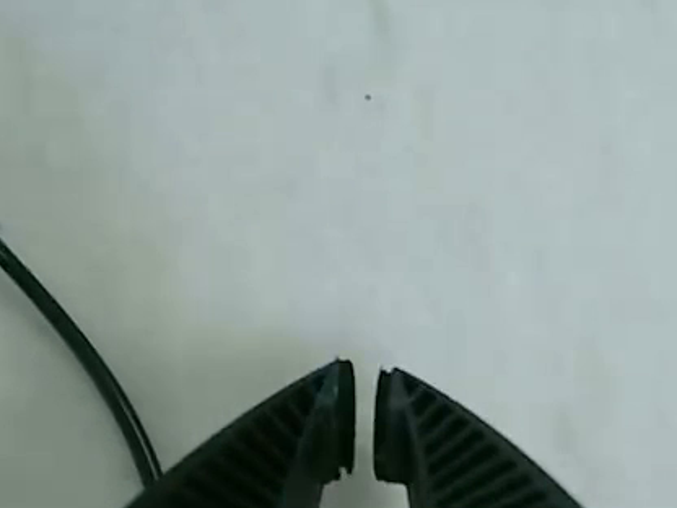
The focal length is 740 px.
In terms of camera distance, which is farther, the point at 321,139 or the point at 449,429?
the point at 321,139

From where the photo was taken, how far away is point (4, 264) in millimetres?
148

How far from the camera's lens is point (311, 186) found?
0.465 ft

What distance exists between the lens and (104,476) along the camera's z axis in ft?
0.460

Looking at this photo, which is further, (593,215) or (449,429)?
(593,215)

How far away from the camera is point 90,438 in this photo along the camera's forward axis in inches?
5.57

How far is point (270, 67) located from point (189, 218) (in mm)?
33

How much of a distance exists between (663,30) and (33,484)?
145mm

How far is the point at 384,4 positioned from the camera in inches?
5.68

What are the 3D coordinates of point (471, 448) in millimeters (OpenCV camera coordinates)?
(19, 28, 106)

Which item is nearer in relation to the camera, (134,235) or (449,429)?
(449,429)

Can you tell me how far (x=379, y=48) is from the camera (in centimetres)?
14.3

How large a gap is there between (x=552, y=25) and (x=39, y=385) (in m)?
0.119

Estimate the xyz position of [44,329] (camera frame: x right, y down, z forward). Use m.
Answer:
(-0.056, 0.015, 0.146)

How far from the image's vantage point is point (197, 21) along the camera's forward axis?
0.150 metres

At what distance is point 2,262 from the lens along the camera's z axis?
0.486 feet

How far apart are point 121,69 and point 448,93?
65 millimetres

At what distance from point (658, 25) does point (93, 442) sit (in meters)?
0.131

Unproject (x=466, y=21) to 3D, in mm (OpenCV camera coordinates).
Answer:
(24, -44, 142)

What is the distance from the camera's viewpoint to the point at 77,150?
5.92 inches

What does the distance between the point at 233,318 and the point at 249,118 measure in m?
0.039
